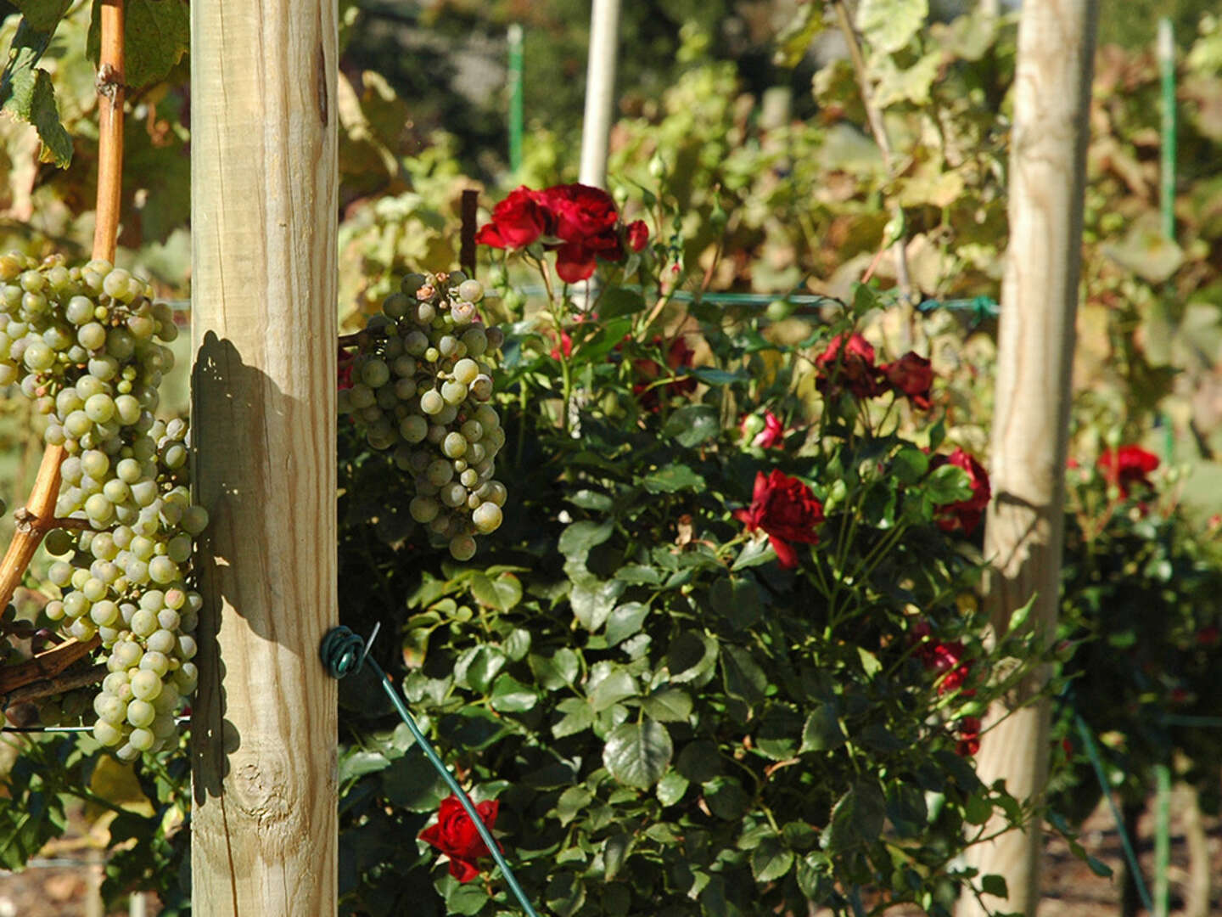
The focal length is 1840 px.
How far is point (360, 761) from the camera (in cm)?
124.4
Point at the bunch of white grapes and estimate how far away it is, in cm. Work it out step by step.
Position in the image: (434, 403)
Edge pixels: (410, 274), (461, 558)
Size in pixels = sqrt((461 - 410)^2 + (558 - 274)^2) = 289 px
Real size: about 16.7 cm
Distance = focal length * real size / size in pixels = 1840 * 16.7 / 289 = 106.3 cm
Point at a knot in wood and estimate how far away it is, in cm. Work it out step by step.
Position in the image: (263, 791)
Edge pixels: (249, 761), (275, 823)
Size in pixels = sqrt((275 - 249)^2 + (823 - 761)^2) = 67 px
Real size: about 3.8 cm
Distance = focal length * real size / size in pixels = 1840 * 3.8 / 67 = 104.4 cm
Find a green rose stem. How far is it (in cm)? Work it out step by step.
Position in the image: (560, 342)
Edge pixels: (544, 261), (567, 433)
Size in pixels = sqrt((567 - 544)^2 + (433 - 261)^2) = 174 px
Real size: about 12.7 cm
Distance = focal length * real size / size in pixels = 1840 * 12.7 / 174 = 134.3 cm
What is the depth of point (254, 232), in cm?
102.0
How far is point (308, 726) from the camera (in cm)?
105.4
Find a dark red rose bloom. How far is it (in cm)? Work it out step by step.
Position in the image: (782, 514)
Edge pixels: (763, 472), (797, 565)
Size in pixels = sqrt((797 - 763)^2 + (565 - 472)^2) = 99 px
Real size: about 6.8 cm
Distance = focal length * real size / size in pixels = 1840 * 6.8 / 99 = 126.4 cm
